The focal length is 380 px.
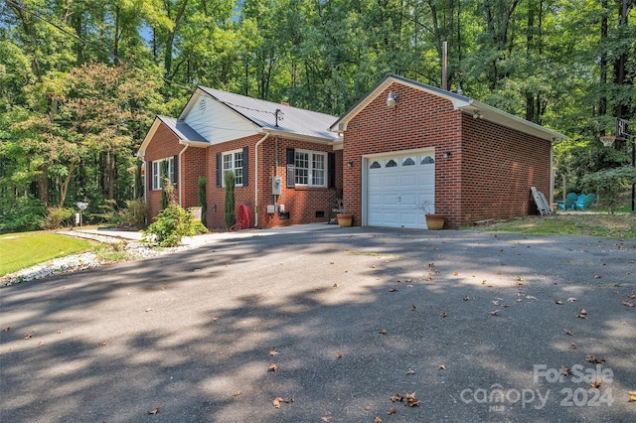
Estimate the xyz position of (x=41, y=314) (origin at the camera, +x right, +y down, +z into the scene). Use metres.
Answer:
(-3.48, 1.29, 4.82)

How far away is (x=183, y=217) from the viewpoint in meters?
10.3

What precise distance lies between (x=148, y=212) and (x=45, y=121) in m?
8.27

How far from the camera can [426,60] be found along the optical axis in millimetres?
23891

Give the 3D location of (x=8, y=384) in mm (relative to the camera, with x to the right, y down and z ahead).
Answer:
(-2423, 1357, 3002)

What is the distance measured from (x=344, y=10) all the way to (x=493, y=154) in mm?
19935

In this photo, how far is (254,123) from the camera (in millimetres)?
13914

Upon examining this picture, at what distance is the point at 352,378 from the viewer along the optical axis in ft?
9.03

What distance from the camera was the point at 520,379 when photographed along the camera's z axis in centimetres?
262

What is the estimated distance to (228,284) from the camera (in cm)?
559

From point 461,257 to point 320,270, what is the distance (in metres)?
2.41

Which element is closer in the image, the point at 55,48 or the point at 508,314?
the point at 508,314

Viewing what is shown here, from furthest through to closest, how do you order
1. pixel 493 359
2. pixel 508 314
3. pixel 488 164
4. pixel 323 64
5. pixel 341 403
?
pixel 323 64 → pixel 488 164 → pixel 508 314 → pixel 493 359 → pixel 341 403

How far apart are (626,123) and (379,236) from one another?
16.7 m

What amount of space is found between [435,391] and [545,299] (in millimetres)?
2385

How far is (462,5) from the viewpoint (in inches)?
883

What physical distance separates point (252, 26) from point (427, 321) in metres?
30.7

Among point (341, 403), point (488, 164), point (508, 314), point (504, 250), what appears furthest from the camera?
point (488, 164)

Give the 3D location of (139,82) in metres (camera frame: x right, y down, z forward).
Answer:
(-10.47, -7.56, 22.52)

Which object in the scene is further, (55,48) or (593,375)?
(55,48)

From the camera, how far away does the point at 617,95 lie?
61.3 feet

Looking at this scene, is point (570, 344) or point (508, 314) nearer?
point (570, 344)

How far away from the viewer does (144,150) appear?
19.7 metres
